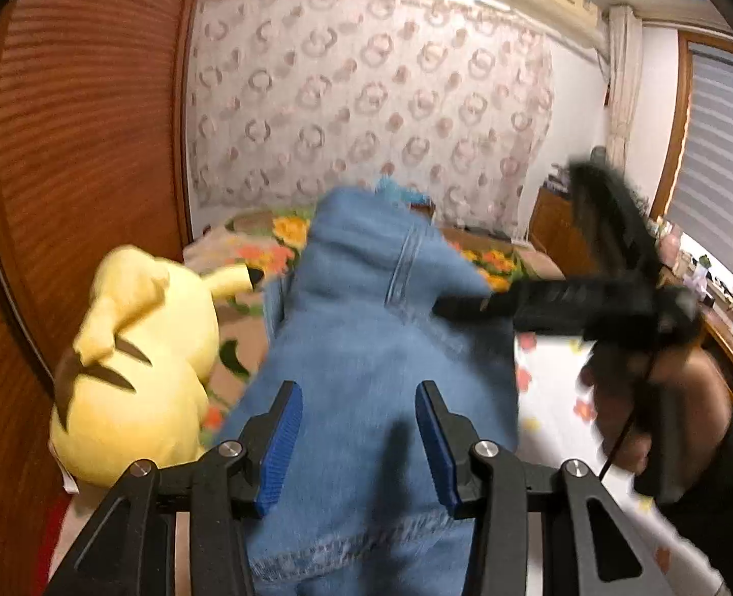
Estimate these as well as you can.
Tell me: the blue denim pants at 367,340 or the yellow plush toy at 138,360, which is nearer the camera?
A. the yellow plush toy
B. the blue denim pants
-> B.
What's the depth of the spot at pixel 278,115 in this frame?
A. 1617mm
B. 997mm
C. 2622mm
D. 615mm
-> A.
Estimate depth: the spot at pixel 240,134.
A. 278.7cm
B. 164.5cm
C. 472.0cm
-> B.
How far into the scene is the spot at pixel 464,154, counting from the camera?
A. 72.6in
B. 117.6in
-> A.
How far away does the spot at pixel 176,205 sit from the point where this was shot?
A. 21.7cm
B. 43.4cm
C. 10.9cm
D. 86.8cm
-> D.
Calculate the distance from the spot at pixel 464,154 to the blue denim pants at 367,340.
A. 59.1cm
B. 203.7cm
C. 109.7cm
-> B.
